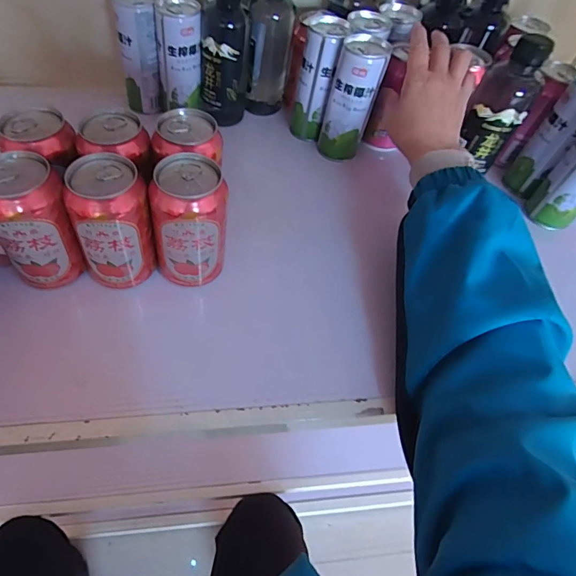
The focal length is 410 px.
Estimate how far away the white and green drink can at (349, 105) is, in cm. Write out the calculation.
Endpoints: (370, 35), (334, 159)
Physical size ≈ 15.3 cm
Apparent size = √((370 − 334)² + (159 − 35)²) = 129 px
Distance = focal length × physical size ÷ apparent size = 410 × 15.3 ÷ 129 = 48.6 cm
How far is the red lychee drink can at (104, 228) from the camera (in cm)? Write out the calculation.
Endpoints: (90, 154), (134, 286)
Physical size ≈ 12.0 cm
Apparent size = √((134 − 90)² + (286 − 154)²) = 139 px
Distance = focal length × physical size ÷ apparent size = 410 × 12.0 ÷ 139 = 35.4 cm
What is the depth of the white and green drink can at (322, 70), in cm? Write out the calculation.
Endpoints: (332, 15), (296, 137)
Physical size ≈ 15.8 cm
Apparent size = √((332 − 296)² + (137 − 15)²) = 127 px
Distance = focal length × physical size ÷ apparent size = 410 × 15.8 ÷ 127 = 51.0 cm
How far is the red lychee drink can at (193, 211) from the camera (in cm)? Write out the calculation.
Endpoints: (188, 152), (188, 287)
Physical size ≈ 11.8 cm
Apparent size = 287 − 152 = 135 px
Distance = focal length × physical size ÷ apparent size = 410 × 11.8 ÷ 135 = 35.8 cm
